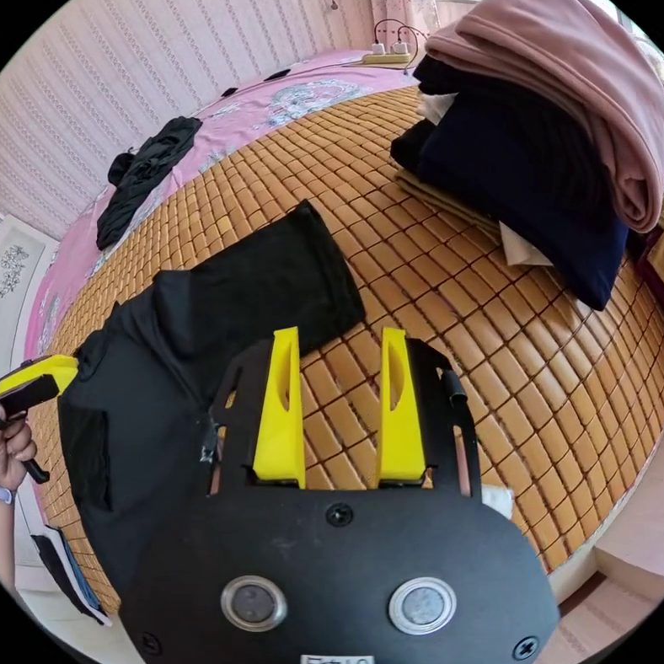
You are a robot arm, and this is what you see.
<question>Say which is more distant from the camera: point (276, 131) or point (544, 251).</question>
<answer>point (276, 131)</answer>
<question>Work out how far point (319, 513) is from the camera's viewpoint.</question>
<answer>0.044 metres</answer>
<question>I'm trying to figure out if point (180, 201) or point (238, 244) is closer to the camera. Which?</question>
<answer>point (238, 244)</answer>
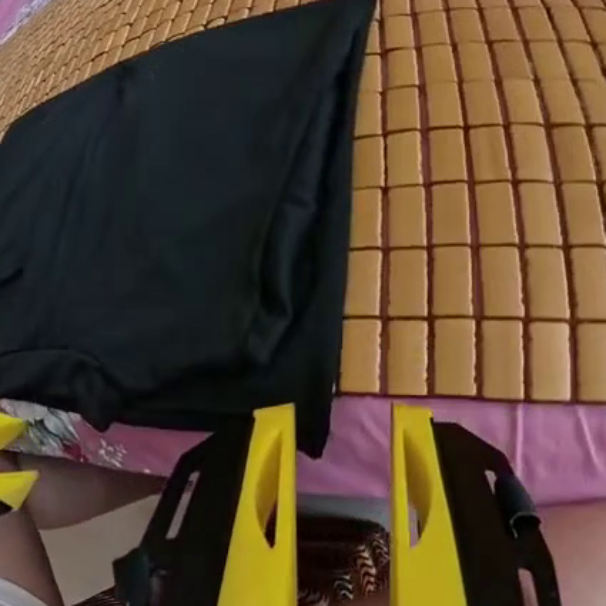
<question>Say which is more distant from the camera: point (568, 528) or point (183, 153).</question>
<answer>point (183, 153)</answer>
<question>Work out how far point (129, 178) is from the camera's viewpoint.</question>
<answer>0.303 metres</answer>
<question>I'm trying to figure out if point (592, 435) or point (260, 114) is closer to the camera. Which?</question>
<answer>point (592, 435)</answer>
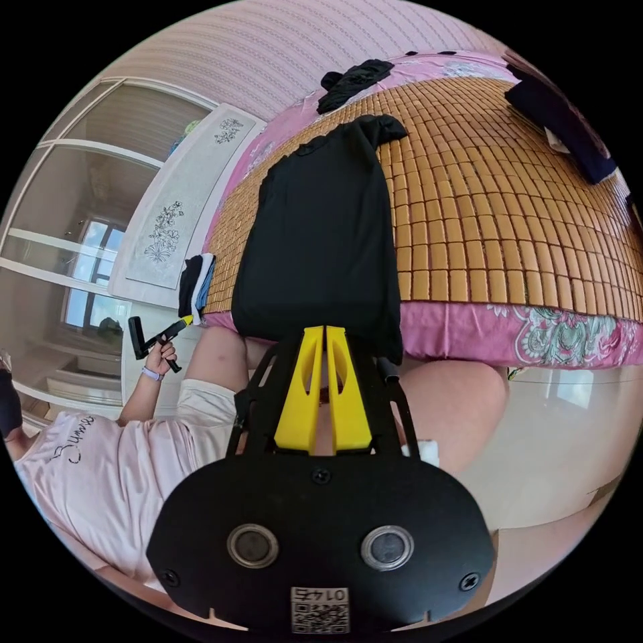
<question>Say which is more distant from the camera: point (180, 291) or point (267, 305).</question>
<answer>point (180, 291)</answer>
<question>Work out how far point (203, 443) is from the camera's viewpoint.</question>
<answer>0.249 metres</answer>
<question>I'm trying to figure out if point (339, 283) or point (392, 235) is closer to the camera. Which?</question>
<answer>point (392, 235)</answer>
